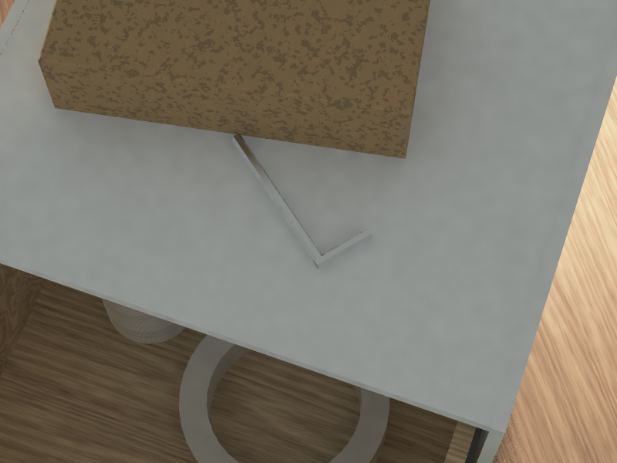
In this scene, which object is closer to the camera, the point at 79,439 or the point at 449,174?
the point at 449,174

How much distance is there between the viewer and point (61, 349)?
2.310ft

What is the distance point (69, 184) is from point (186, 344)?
15.5cm

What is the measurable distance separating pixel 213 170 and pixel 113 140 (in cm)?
4.6

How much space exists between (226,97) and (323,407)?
20.0cm

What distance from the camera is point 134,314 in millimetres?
665

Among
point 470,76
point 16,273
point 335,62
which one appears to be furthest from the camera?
point 16,273

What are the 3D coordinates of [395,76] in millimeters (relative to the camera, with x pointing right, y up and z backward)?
(35, 62, -550)

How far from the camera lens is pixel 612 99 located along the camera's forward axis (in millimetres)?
1294

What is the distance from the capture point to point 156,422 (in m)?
0.69

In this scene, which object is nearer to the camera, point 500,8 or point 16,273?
point 500,8

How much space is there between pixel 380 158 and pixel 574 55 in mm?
101

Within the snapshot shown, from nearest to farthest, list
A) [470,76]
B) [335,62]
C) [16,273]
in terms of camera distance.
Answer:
[335,62]
[470,76]
[16,273]

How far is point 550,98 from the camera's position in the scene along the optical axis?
0.59 metres

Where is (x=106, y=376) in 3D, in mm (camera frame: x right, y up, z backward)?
(-103, -74, -698)

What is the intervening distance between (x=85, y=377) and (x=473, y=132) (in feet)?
0.81

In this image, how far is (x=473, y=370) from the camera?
21.31 inches

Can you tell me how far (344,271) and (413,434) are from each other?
0.511 feet

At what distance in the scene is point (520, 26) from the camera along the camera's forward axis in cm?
60.7

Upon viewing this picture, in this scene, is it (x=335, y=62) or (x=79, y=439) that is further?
(x=79, y=439)

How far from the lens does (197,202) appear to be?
57.3cm

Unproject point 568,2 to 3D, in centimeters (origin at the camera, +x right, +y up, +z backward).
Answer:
(11.7, 10.3, -61.2)

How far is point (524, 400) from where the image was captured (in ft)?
3.85
